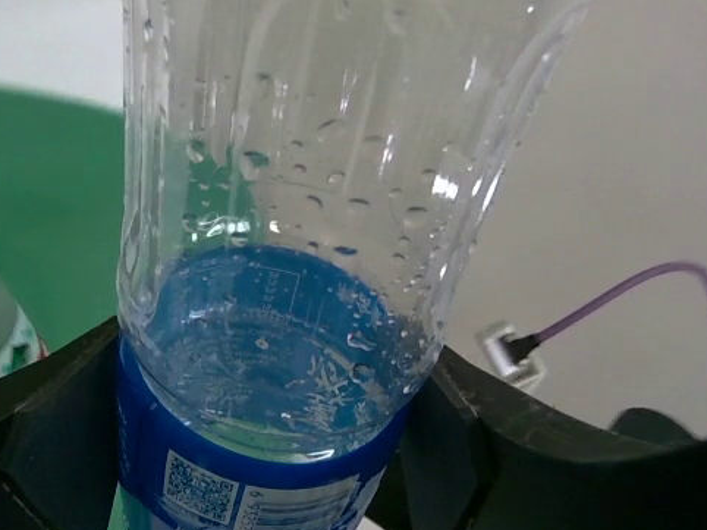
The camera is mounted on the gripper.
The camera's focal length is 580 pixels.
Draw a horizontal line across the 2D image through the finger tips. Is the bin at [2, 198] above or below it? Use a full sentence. The bin at [2, 198] appears above the finger tips in the 2D image.
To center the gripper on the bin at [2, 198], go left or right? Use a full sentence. With respect to the fingers, the bin at [2, 198] is located on the left.
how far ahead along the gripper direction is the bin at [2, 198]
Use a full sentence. To be level with the bin at [2, 198], the gripper must still advance 159 mm.
